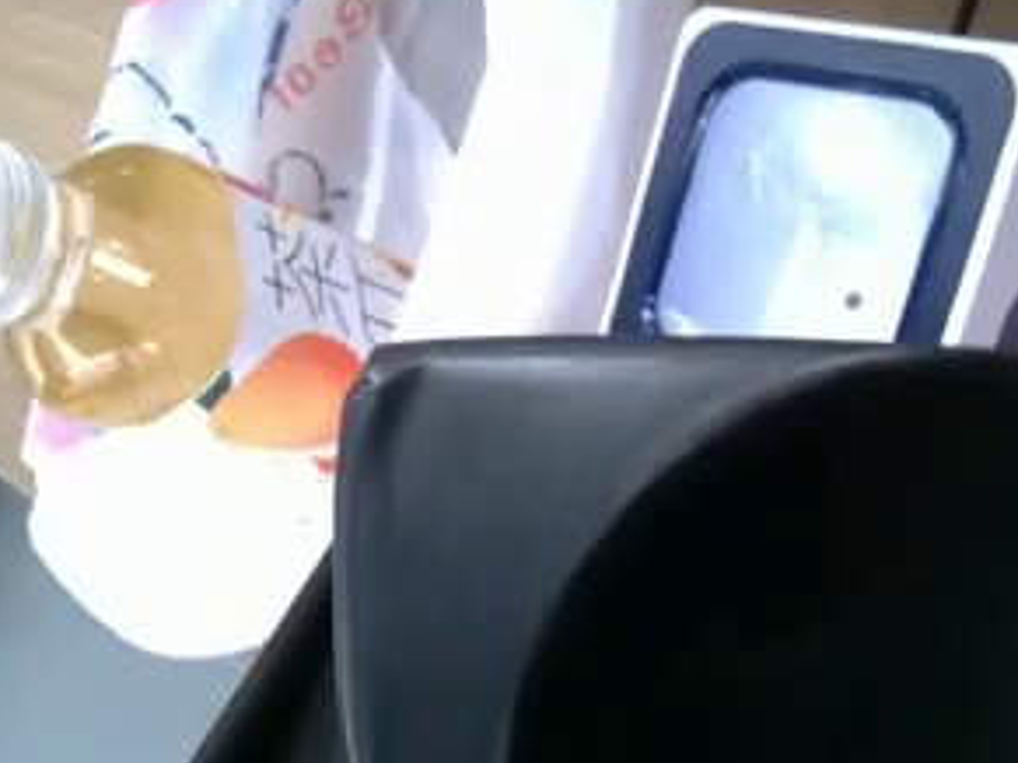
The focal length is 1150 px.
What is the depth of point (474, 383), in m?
0.067
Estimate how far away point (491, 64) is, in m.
0.318
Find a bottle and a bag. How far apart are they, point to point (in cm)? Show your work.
Bottle: pixel (169, 295), depth ≈ 25.4 cm
Bag: pixel (400, 68), depth ≈ 40.7 cm
Gap in the image plane ≈ 11.6 cm
Depth gap = 40.7 - 25.4 = 15.3 cm
Total distance = √(gap in the image plane² + depth gap²) = √(11.6² + 15.3²) = 19.2 cm
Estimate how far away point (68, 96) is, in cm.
52.8
